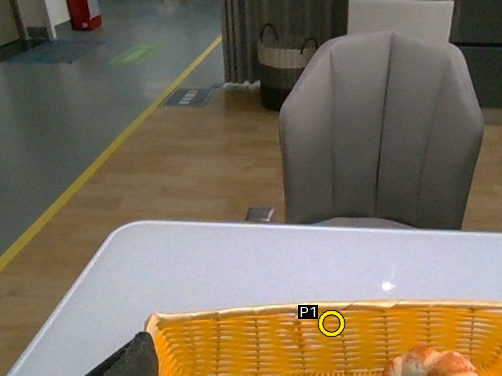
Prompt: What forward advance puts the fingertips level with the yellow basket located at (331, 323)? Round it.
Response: 34 cm.

